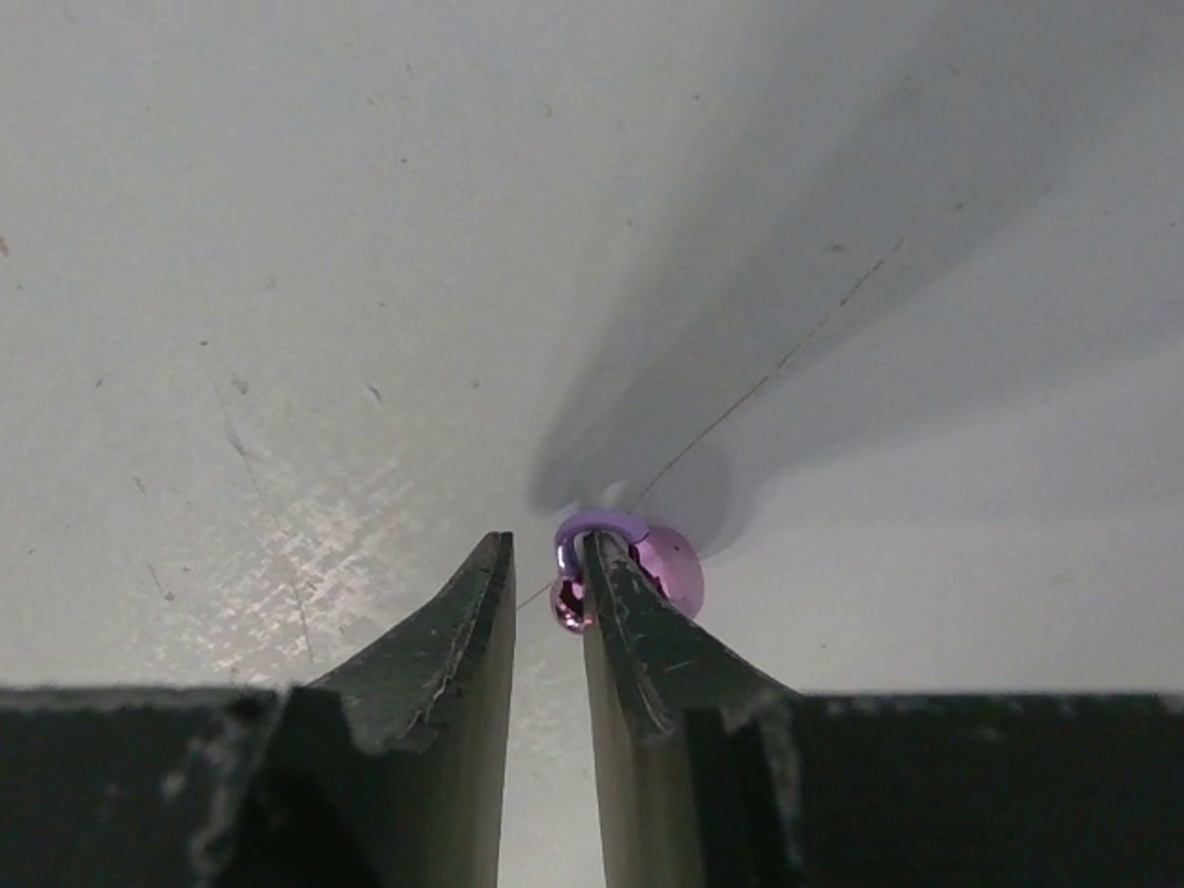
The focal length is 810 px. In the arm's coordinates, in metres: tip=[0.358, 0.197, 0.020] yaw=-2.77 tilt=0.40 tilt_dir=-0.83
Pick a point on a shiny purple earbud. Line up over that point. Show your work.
Shiny purple earbud: at (663, 552)
Going straight down, the gripper lands at: (554, 522)
Error right in the picture ≈ 0.021 m
Error up in the picture ≈ -0.001 m
Picture right, in the arm's axes = (cos(yaw), sin(yaw)) = (cos(-2.77), sin(-2.77)) = (-0.932, -0.363)
Picture up, in the arm's axes = (-sin(yaw), cos(yaw)) = (0.363, -0.932)
Move = error right * picture right + error up * picture up = 0.021 * (-0.932, -0.363) + (-0.001) * (0.363, -0.932) = (-0.020, -0.007) m
New position = tip + move = (0.358, 0.197) + (-0.020, -0.007) = (0.338, 0.190) m
Distance to move = sqrt((-0.020)^2 + (-0.007)^2) = 0.021 m
Lined up to begin with (within 0.02 m)? 0.021 >= 0.02, so no
